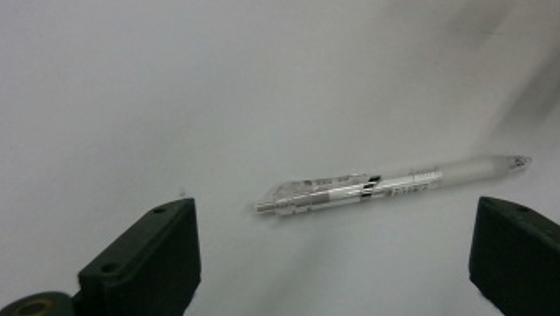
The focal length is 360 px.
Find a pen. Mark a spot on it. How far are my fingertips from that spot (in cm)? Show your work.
Where the fingertips would meet: at (337, 216), depth: about 11.4 cm
Pen: at (298, 196), depth: about 17.7 cm
Forward = object depth - fingertip depth = 17.7 - 11.4 = 6.3 cm
Right of the fingertips: about -1.4 cm
Down from the fingertips: about -0.6 cm
Straight-line distance = sqrt(forward^2 + right^2 + down^2) = sqrt(6.3^2 + (-1.4)^2 + (-0.6)^2) = 6.5 cm
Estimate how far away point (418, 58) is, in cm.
21.6
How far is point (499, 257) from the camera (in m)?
0.087
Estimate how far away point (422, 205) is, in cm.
18.7
